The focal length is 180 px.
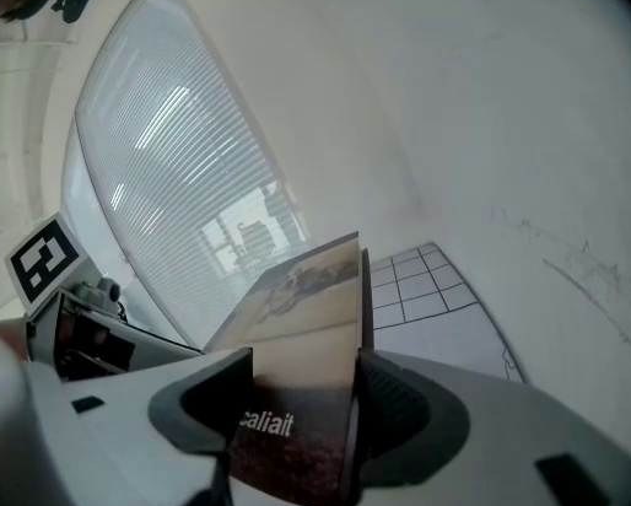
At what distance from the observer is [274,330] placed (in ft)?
0.368

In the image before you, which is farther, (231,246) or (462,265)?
(231,246)

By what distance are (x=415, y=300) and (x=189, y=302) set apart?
93.2 cm

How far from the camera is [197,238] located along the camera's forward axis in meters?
0.603

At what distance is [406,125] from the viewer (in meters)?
0.272

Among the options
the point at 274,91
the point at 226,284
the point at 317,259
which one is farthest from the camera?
the point at 226,284

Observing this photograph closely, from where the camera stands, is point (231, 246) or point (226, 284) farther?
point (226, 284)

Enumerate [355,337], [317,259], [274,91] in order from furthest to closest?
[274,91], [317,259], [355,337]

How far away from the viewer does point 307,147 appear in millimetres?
399

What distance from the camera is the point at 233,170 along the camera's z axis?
0.473 m

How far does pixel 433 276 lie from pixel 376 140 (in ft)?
0.996

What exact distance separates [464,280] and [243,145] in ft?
1.899

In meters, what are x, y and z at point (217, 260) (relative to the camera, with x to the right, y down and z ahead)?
(-0.354, 0.027, 0.621)

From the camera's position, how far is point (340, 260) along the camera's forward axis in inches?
5.48

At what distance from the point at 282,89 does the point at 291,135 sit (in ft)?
0.387

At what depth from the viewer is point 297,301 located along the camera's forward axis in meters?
0.124

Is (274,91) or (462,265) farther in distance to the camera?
(274,91)

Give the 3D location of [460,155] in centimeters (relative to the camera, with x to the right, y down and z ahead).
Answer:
(16.0, -10.8, 16.3)

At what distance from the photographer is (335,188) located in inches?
16.67

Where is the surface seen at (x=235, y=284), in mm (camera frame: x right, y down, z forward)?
(-299, 116, 645)

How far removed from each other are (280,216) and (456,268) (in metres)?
0.429

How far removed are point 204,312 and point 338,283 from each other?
0.886 metres

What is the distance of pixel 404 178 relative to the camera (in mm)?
381
